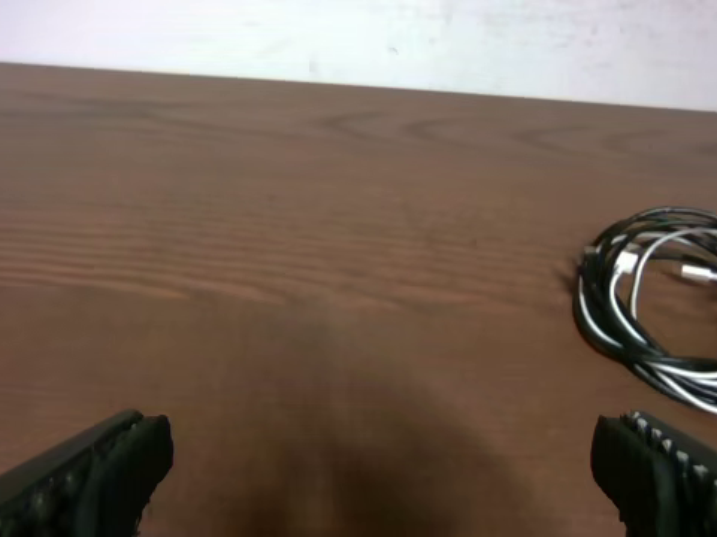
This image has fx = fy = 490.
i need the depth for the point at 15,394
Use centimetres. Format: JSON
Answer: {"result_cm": 25.2}
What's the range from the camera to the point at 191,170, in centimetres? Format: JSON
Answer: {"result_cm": 41.4}
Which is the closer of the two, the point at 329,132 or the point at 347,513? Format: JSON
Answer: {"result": "point at 347,513"}
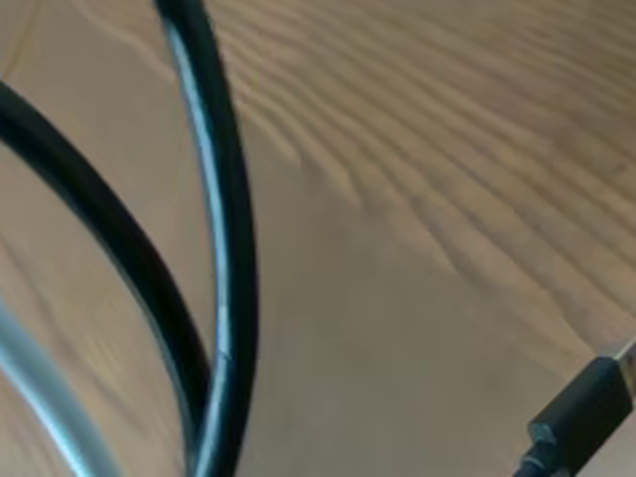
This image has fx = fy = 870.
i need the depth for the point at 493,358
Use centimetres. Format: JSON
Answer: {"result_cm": 34.5}
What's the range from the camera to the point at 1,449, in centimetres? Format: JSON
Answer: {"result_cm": 67.1}
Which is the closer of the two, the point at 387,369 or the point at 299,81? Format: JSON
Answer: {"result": "point at 387,369"}
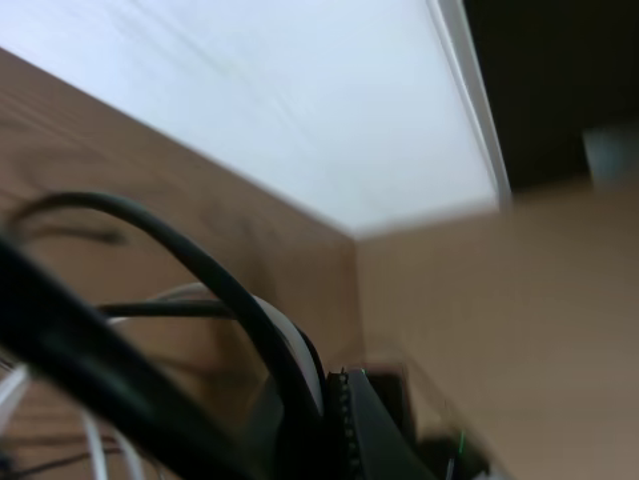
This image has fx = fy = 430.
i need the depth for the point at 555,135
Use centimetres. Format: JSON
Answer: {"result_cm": 89.5}
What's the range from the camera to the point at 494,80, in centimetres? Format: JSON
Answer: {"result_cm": 76.1}
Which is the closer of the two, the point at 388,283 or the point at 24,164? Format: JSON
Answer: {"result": "point at 24,164"}
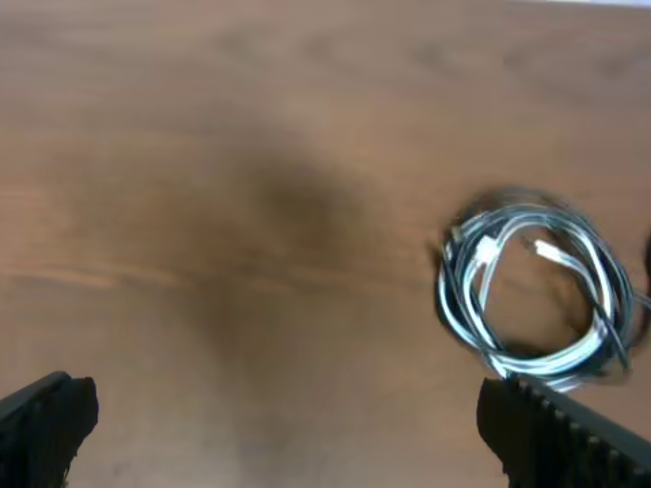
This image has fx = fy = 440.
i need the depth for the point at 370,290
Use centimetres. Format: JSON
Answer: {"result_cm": 34.5}
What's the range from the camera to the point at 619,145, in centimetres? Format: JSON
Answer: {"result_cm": 43.7}
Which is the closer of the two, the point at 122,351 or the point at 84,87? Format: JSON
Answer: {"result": "point at 122,351"}
